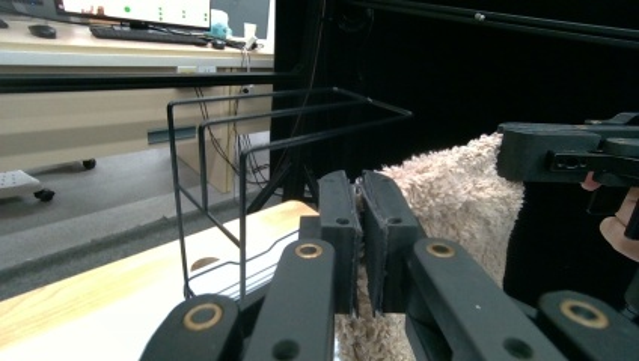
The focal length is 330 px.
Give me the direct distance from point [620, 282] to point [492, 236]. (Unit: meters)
1.221 meters
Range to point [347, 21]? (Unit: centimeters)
133.6 centimeters
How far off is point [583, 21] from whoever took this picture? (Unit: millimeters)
840 millimeters
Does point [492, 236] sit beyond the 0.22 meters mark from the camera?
no
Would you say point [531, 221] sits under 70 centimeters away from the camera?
no
